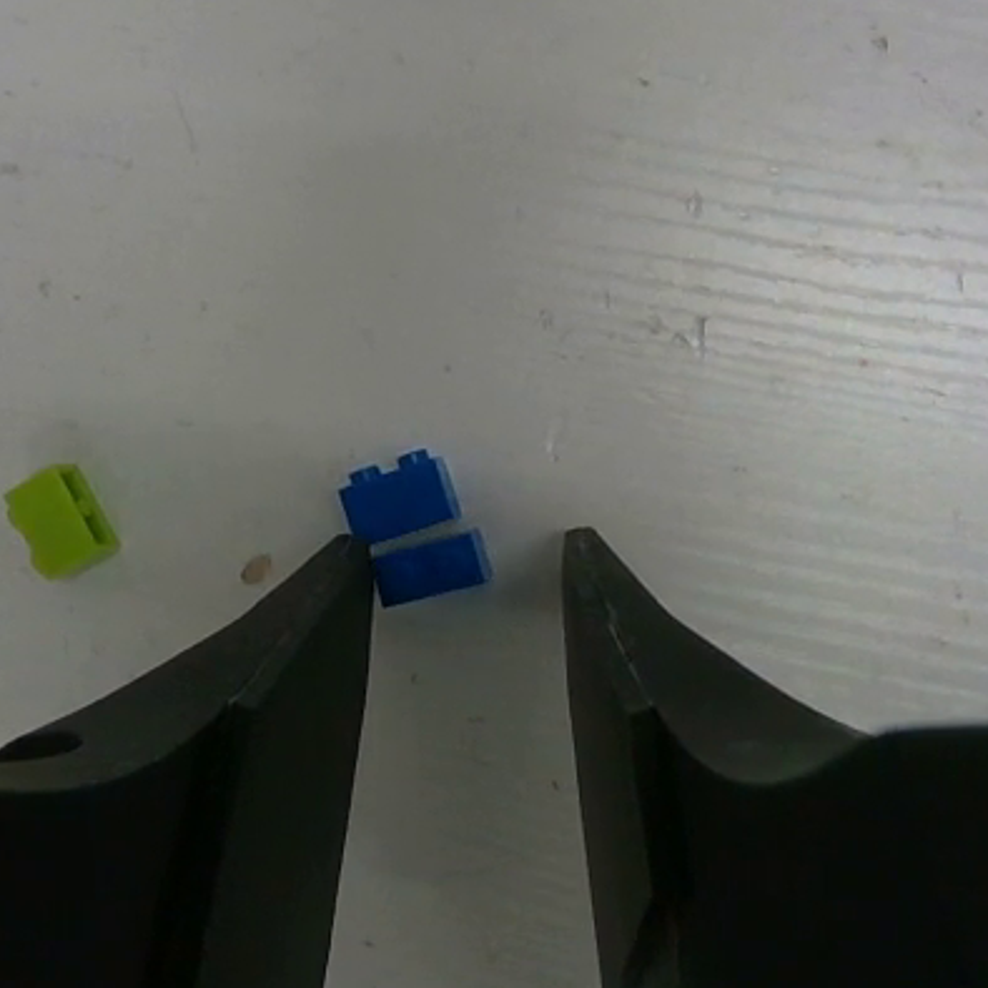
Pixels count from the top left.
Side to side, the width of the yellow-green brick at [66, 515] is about 0.5 in.
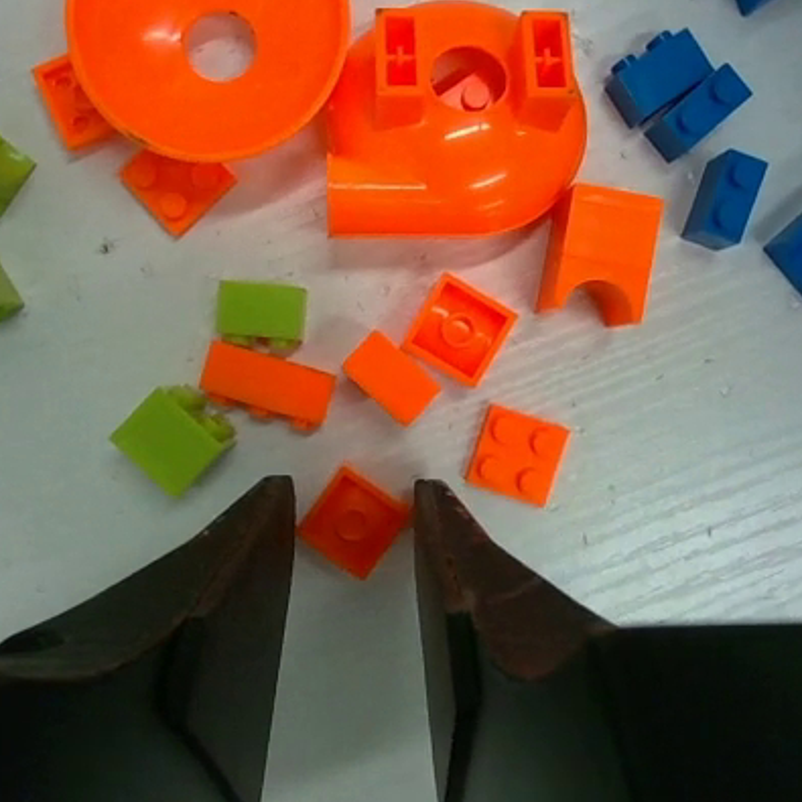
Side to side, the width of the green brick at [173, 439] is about 0.7 in.
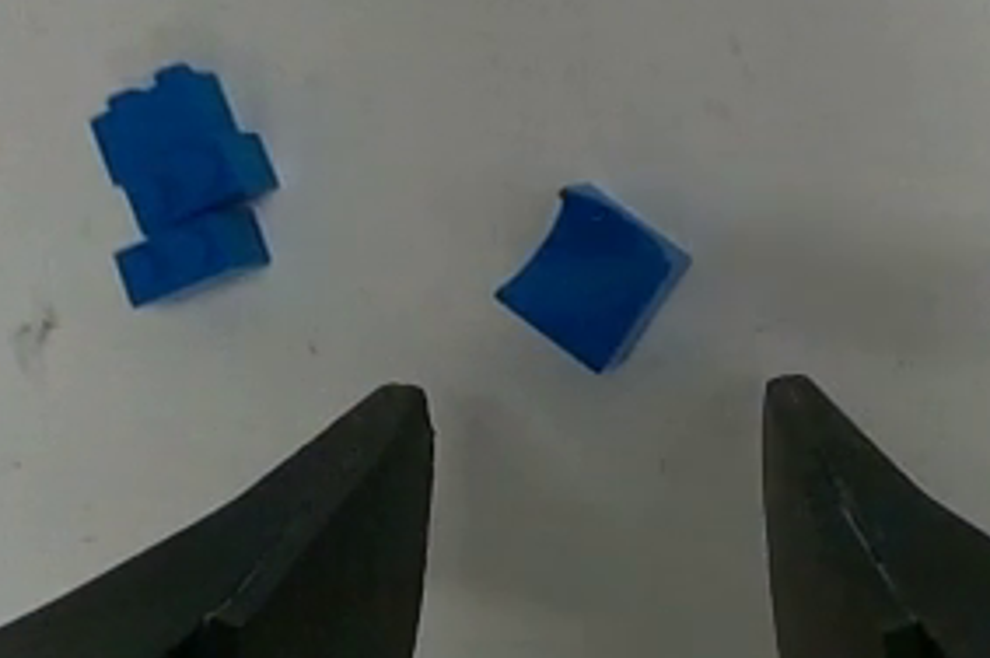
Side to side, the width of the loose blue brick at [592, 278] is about 0.7 in.
